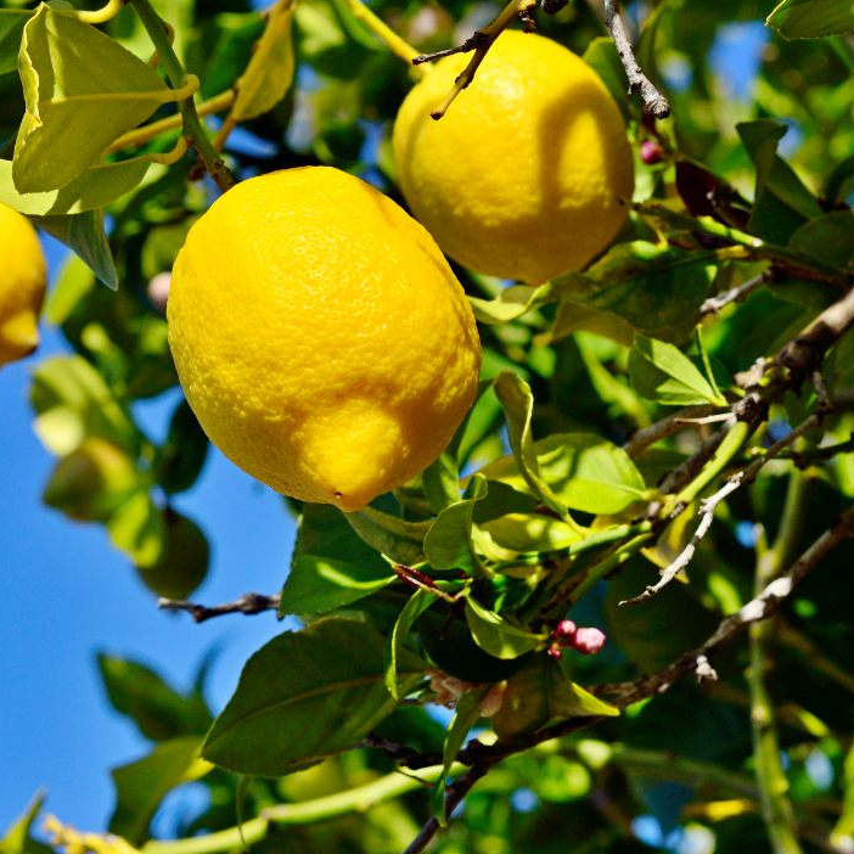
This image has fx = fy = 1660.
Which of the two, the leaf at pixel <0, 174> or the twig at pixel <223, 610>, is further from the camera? twig
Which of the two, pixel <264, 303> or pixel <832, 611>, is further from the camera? pixel <832, 611>
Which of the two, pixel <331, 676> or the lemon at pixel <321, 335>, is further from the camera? pixel <331, 676>
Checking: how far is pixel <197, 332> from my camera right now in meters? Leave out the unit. 0.384
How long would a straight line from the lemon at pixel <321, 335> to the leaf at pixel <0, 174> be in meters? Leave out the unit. 0.084
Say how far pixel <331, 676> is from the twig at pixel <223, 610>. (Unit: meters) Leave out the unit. 0.038
